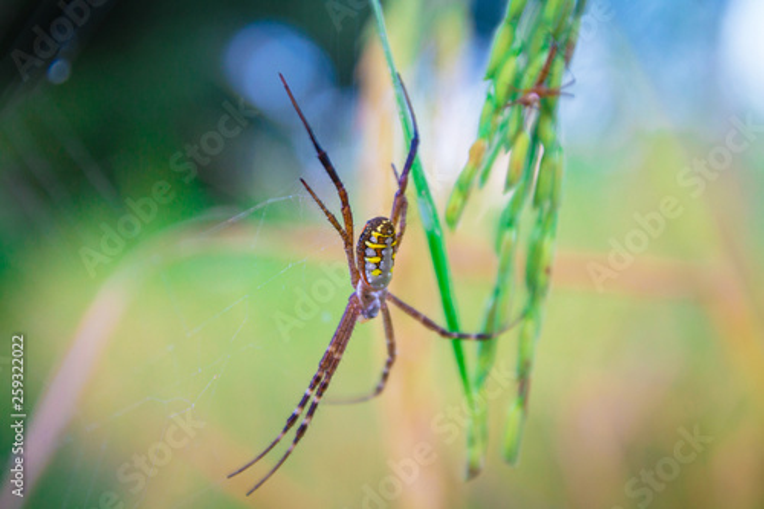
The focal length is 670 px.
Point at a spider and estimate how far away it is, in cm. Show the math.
Position in the image: (362, 285)
Opposite edges: (249, 492), (399, 77)
Size in the image = √((399 − 249)² + (492 − 77)²) = 441 px
Real size ≈ 6.0 cm
Depth = focal length × real size ÷ size in the image = 670 × 6.0 ÷ 441 = 9.1 cm
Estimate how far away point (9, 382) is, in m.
0.127
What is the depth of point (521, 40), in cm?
6.3
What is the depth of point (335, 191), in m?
0.088
